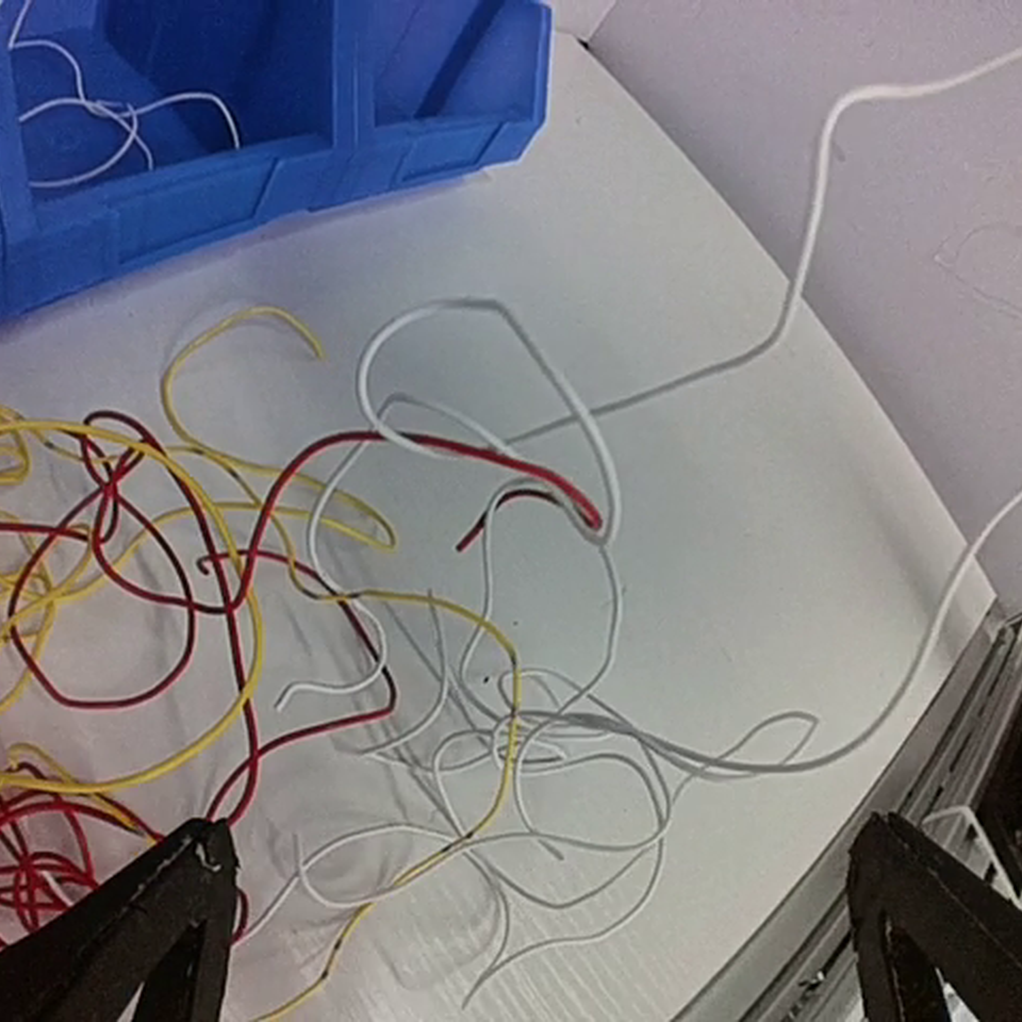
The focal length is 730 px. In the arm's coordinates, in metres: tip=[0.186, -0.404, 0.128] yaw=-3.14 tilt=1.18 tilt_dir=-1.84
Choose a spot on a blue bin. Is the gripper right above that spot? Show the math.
Blue bin: pixel (354, 96)
Where the gripper would land: (308, 909)
Error right in the picture ≈ -0.066 m, ignoring height (the point only appears right of the landing spot because of the viewpoint)
Error up in the picture ≈ 0.272 m
Picture right, in the arm's axes = (cos(yaw), sin(yaw)) = (cos(-3.14), sin(-3.14)) = (-1.000, -0.002)
Picture up, in the arm's axes = (-sin(yaw), cos(yaw)) = (0.002, -1.000)
Move = error right × picture right + error up × picture up = -0.066 × (-1.000, -0.002) + 0.272 × (0.002, -1.000) = (0.067, -0.272) m
New position = tip + move = (0.186, -0.404) + (0.067, -0.272) = (0.253, -0.676) m
Length of the move = √(0.067² + (-0.272)²) = 0.280 m
Lined up (within 0.02 m)? 0.280 ≥ 0.02, so no
